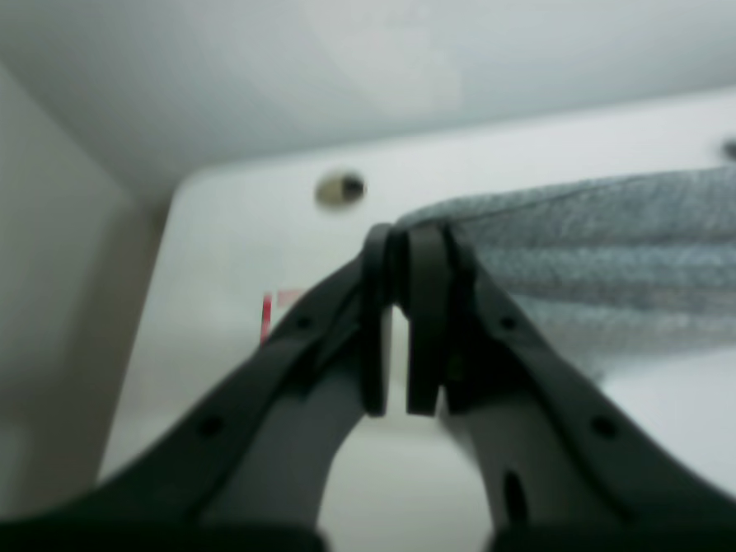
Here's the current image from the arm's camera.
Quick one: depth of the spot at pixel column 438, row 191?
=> Close to 0.534 m.
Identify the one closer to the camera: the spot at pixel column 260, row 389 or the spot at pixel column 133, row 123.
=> The spot at pixel column 260, row 389, I think.
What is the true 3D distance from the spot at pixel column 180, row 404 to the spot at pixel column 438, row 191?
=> They're about 0.361 m apart.
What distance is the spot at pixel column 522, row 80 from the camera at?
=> 0.532 m, roughly.
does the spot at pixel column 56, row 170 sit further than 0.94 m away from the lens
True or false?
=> False.
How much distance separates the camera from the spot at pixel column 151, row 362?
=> Depth: 0.501 m.
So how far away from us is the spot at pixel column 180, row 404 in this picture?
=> 0.460 m, roughly.
